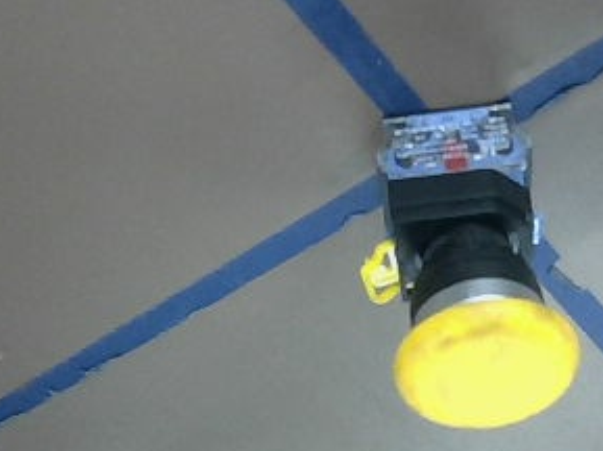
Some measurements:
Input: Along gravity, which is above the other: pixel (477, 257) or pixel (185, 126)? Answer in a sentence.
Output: It's pixel (477, 257).
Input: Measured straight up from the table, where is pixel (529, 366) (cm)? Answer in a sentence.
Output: It's 7.3 cm up.
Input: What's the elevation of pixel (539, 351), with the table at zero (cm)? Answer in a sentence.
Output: It's 7.2 cm up.
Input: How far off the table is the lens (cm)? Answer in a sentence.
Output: The camera is at 19.6 cm.
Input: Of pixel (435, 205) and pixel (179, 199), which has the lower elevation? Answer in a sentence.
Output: Pixel (179, 199) is lower.
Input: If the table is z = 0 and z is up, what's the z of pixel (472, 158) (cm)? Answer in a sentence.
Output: Its height is 1.9 cm.
